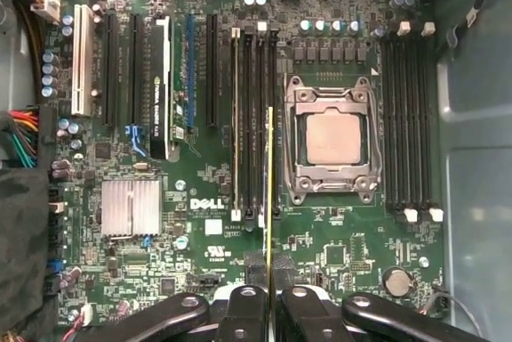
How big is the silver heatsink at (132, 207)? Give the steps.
True size ≈ 4.5 cm
Opposite edges: (101, 207), (162, 207)
Apparent size = 162 - 101 = 61 px
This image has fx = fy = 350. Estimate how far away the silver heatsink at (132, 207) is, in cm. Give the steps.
Depth = focal length × true size / apparent size = 350 × 4.5 / 61 = 25.8 cm
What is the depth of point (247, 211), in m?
0.27
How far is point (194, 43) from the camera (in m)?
0.29
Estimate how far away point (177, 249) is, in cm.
27.5
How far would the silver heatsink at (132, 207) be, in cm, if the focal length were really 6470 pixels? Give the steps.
Depth = focal length × true size / apparent size = 6470 × 4.5 / 61 = 477.3 cm
